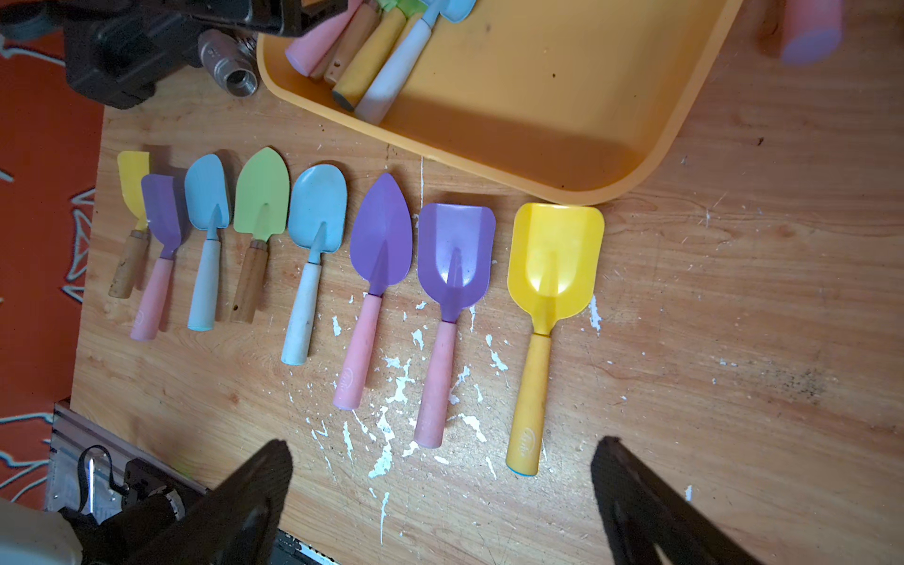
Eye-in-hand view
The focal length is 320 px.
Left or right: which lateral move takes the gripper away from the yellow shovel seen at (557, 238)?
left
Left or right: which lateral move takes the gripper toward the light blue rounded shovel seen at (318, 191)?
left
To reach the purple shovel seen at (456, 228), which way would the light blue rounded shovel seen at (318, 191) need to slide across the image, right or left?
right
Determine whether the pink handle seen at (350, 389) must be displaced right or left in the image frame to align with the gripper.
right
Compared to the pink handle, which way vertically is the light blue rounded shovel seen at (318, 191) in the image, down or up?
up
